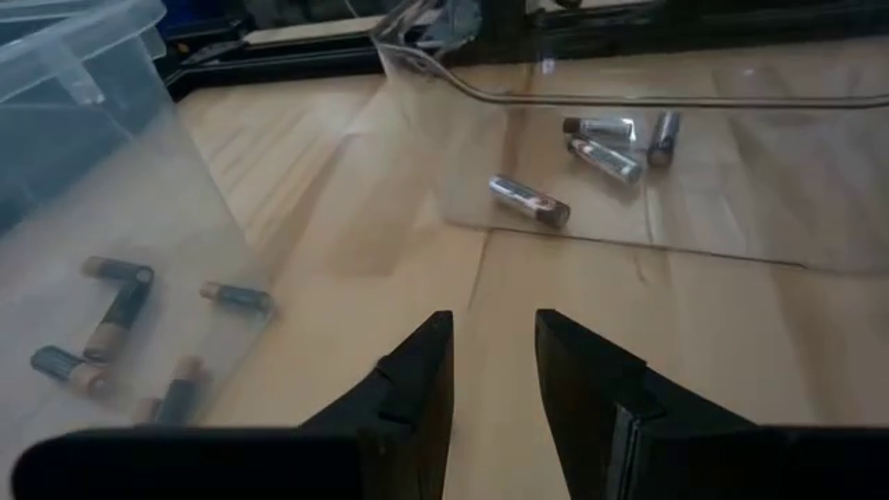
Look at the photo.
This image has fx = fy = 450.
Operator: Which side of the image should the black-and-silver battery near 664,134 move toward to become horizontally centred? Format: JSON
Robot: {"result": "left"}
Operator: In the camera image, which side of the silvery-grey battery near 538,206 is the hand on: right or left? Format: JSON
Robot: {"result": "left"}
